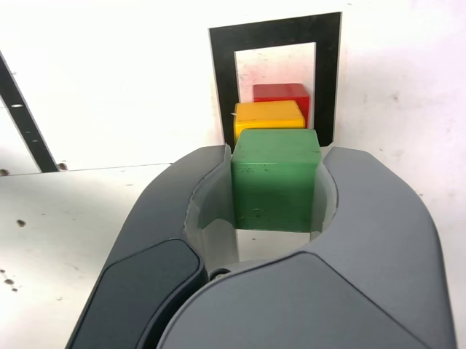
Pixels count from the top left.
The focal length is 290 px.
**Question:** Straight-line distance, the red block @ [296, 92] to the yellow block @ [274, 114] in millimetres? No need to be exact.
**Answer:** 43 mm

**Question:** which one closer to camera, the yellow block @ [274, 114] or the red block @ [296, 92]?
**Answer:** the yellow block

